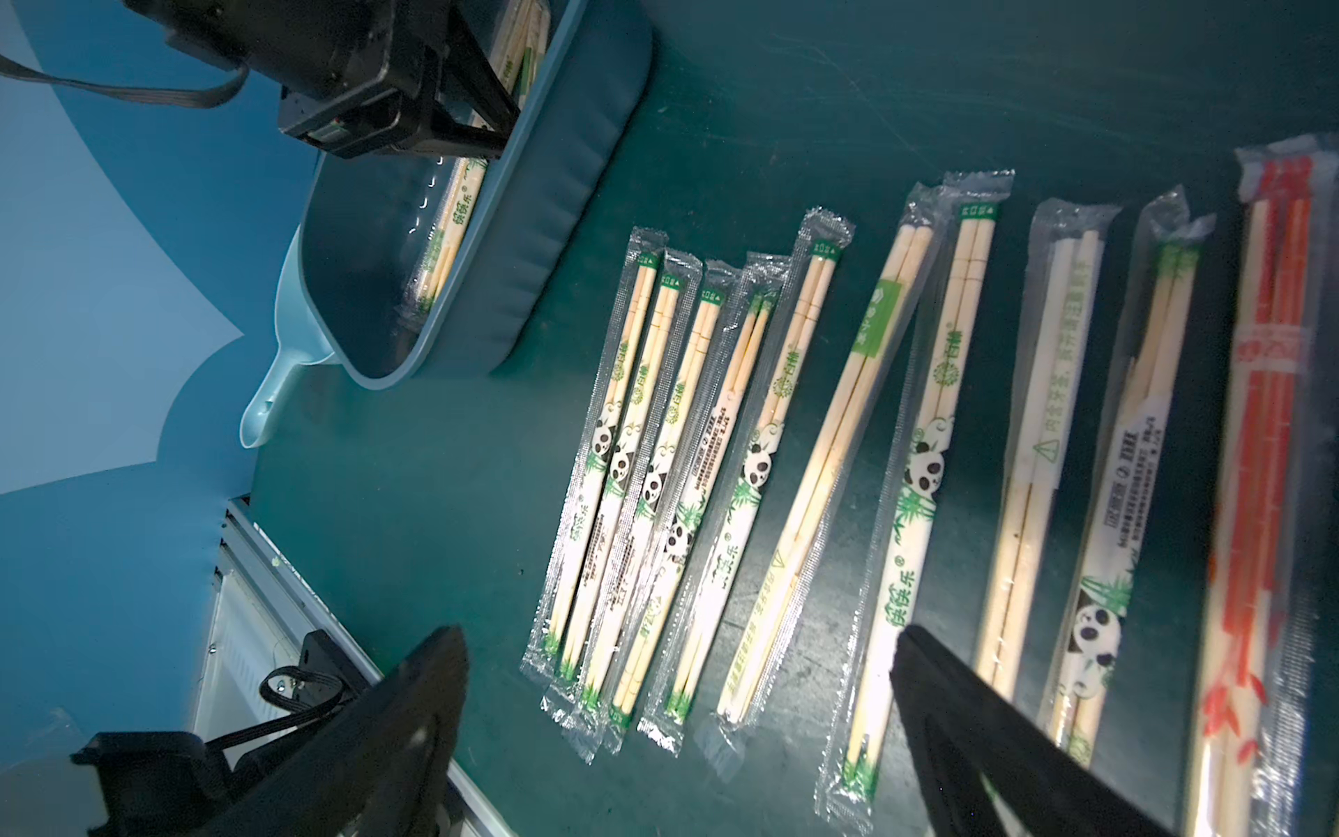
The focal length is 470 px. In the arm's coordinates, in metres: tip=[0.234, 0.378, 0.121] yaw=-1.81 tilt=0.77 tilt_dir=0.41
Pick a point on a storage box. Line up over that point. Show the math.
Storage box: at (573, 183)
Where the gripper would land: (809, 571)
Offset right in the picture: about -0.108 m
Offset up in the picture: about 0.174 m
Picture right, in the arm's axes = (cos(yaw), sin(yaw)) = (cos(-1.81), sin(-1.81)) = (-0.237, -0.972)
Picture up, in the arm's axes = (-sin(yaw), cos(yaw)) = (0.972, -0.237)
Move = offset right * picture right + offset up * picture up = -0.108 * (-0.237, -0.972) + 0.174 * (0.972, -0.237) = (0.195, 0.064) m
Target = tip + move = (0.234, 0.378) + (0.195, 0.064) = (0.429, 0.442) m
Distance to move = sqrt(0.195^2 + 0.064^2) = 0.205 m
Lined up before moving (within 0.02 m)? 0.205 >= 0.02, so no
